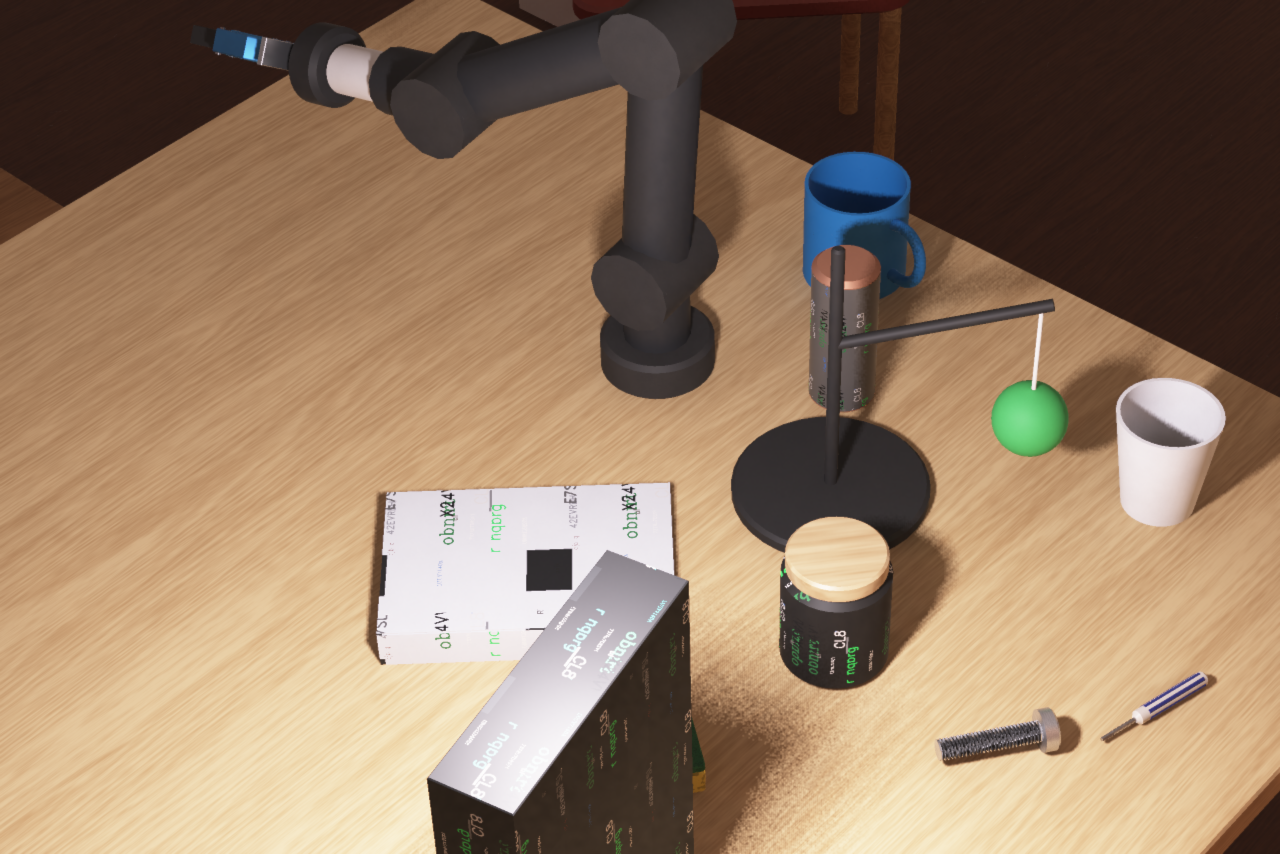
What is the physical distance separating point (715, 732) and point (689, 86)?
468 mm

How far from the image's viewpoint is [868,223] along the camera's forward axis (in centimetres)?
207.7

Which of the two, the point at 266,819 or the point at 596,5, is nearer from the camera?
the point at 266,819

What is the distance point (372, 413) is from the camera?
80.58 inches

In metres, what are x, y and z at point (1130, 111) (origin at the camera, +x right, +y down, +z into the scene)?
(0.738, -0.475, 3.850)

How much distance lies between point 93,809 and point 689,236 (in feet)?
2.04

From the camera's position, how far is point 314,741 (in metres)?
1.79

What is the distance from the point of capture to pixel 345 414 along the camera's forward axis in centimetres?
204.7

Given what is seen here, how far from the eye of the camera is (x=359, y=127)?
233.6cm

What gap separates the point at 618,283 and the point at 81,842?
1.945 feet

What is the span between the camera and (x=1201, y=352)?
343.9 cm

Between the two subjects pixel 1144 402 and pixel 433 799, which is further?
pixel 1144 402

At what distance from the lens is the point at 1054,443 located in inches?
74.05

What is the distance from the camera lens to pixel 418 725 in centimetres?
180.2

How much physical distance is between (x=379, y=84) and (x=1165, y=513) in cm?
68.8

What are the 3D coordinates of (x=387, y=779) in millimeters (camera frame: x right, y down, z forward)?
(-174, 243, 1766)

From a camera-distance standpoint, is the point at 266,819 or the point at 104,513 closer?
the point at 266,819
